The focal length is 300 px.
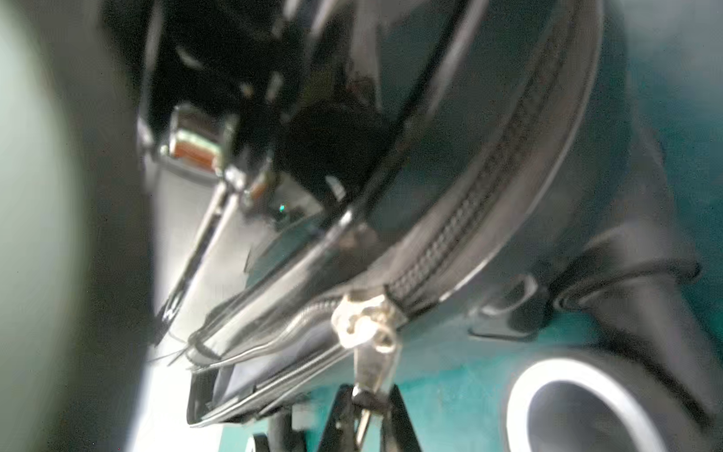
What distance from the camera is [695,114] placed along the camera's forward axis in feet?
0.401

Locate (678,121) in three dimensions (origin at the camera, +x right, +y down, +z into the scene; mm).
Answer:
(129, -39, 126)

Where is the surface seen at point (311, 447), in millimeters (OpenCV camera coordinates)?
(-51, 210, 296)

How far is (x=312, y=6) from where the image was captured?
2.13 inches

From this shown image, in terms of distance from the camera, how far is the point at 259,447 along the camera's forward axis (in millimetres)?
310

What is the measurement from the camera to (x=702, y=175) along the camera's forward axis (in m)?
0.112

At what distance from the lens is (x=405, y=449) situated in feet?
0.225

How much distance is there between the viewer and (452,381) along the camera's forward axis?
0.185 m

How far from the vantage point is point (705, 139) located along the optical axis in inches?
4.57

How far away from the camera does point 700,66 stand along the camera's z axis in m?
0.128

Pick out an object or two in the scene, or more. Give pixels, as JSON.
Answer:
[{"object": "zippers", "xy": [481, 211]}]
